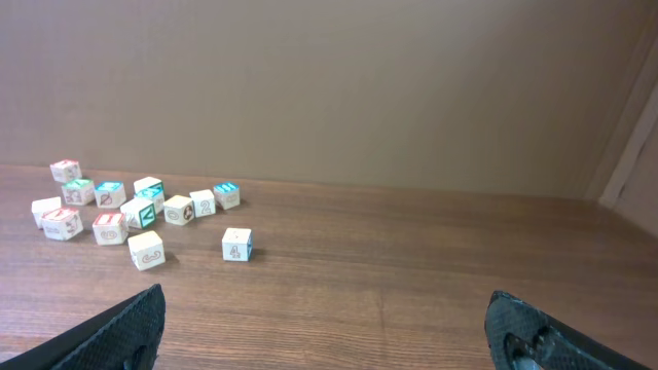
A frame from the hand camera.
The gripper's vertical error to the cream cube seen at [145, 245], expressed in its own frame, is 15.0 centimetres down.
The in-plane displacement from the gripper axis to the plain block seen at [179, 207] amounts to 20.8 centimetres to the left and 15.2 centimetres down.
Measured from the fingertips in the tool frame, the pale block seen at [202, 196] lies 18.7 centimetres to the left, 15.2 centimetres down and 37.1 centimetres forward.
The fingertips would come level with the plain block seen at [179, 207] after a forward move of 33.8 centimetres.
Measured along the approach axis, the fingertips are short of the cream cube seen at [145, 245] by 24.3 centimetres.
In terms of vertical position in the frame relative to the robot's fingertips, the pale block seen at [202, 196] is further up.
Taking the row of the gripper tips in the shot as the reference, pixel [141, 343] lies below it.
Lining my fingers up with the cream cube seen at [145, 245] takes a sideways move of 20.8 centimetres to the left.
